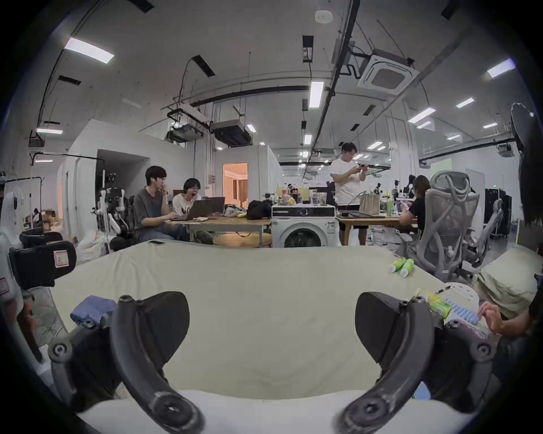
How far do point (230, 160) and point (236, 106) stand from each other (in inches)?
102.80

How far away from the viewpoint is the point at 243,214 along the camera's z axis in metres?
1.54

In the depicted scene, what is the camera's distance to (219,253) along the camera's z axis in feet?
3.36

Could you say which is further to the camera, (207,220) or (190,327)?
(207,220)

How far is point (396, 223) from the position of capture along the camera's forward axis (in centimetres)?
125.9

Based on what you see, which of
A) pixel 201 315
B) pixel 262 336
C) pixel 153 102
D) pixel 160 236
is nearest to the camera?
pixel 262 336

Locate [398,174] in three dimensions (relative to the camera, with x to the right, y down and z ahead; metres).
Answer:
(4.852, -1.640, 4.728)

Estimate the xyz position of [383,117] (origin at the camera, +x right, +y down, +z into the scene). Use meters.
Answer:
(4.801, -4.298, 4.930)

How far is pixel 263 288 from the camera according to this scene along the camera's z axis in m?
0.60

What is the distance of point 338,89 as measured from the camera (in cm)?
461.9

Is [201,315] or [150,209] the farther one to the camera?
[150,209]

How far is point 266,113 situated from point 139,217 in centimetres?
737.9

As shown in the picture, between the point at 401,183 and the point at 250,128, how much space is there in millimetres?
7393

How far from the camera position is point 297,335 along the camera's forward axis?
1.141ft

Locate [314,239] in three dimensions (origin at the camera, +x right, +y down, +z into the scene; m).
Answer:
(0.407, 0.211, 1.462)

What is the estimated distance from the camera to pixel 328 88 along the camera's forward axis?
2.94 m

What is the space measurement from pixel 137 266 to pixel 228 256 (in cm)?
56.8

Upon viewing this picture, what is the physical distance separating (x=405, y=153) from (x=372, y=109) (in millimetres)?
2735

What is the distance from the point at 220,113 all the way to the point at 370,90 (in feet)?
20.37

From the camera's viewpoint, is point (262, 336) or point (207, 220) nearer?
point (262, 336)

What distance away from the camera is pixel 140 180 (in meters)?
3.97

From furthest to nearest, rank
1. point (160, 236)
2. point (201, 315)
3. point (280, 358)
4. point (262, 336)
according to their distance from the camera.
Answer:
1. point (160, 236)
2. point (201, 315)
3. point (262, 336)
4. point (280, 358)

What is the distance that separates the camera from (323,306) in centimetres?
46.4
